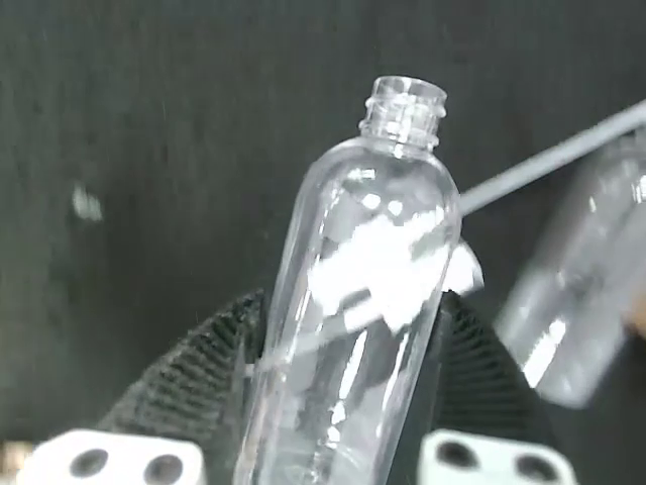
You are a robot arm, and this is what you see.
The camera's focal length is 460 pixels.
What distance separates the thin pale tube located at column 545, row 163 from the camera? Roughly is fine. 18cm.
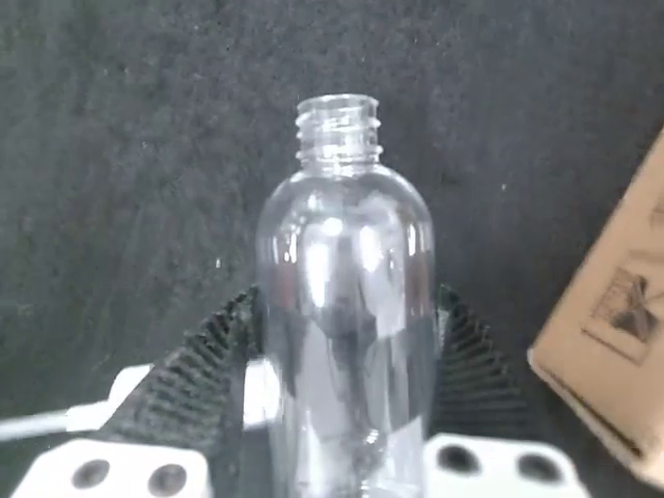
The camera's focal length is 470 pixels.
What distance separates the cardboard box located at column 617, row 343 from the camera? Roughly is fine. 11cm.
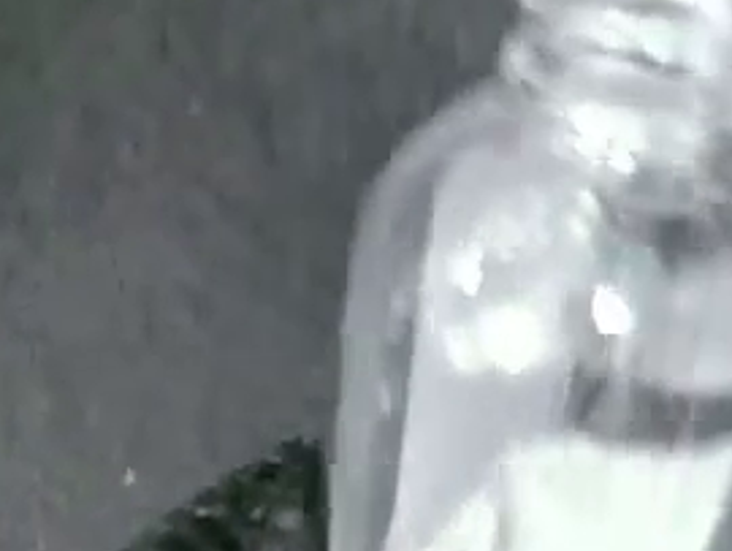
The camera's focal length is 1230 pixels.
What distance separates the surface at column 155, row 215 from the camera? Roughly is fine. 14cm.
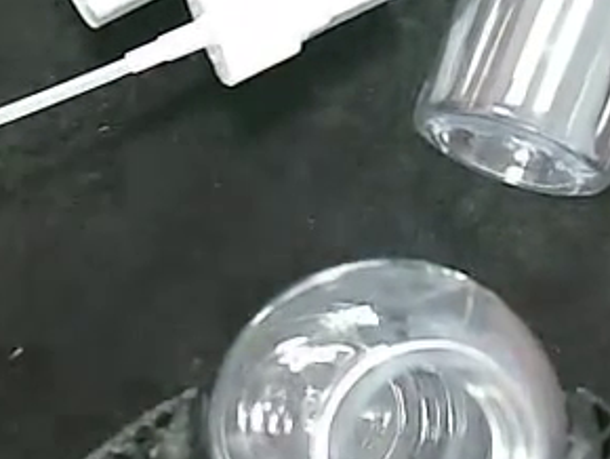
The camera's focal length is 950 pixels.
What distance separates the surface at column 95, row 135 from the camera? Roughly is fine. 21cm.
